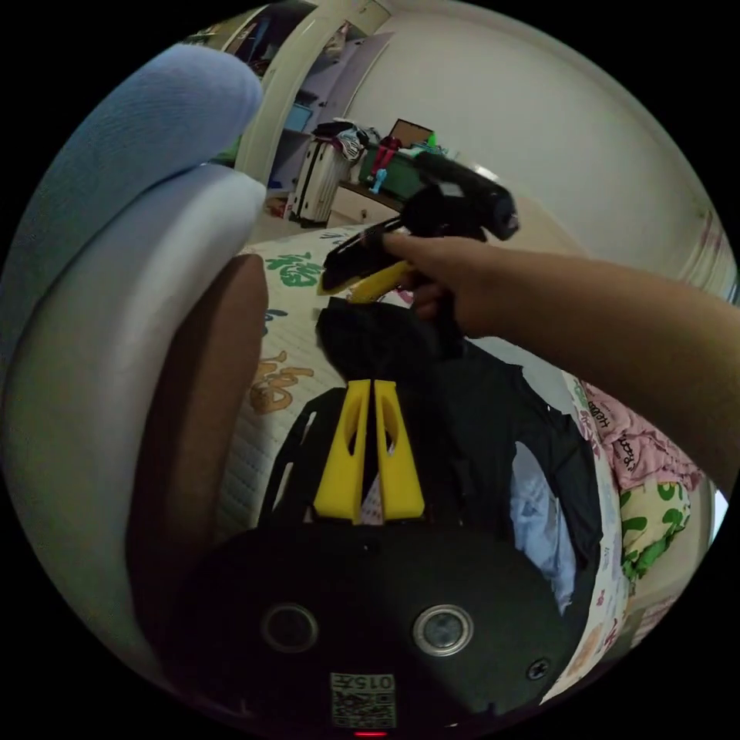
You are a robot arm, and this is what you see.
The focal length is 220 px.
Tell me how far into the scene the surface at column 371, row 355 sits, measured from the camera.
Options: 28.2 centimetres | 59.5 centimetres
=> 28.2 centimetres
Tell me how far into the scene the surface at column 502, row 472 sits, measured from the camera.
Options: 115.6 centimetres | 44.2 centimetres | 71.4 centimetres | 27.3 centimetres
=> 27.3 centimetres
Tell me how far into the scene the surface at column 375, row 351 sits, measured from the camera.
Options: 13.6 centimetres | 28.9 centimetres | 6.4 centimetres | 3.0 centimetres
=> 28.9 centimetres
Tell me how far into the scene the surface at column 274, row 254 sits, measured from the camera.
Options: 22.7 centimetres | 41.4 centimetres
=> 41.4 centimetres
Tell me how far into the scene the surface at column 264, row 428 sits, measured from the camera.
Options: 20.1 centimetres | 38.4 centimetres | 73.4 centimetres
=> 20.1 centimetres
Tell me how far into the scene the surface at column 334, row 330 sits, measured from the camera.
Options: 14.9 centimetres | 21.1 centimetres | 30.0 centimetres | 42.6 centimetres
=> 30.0 centimetres
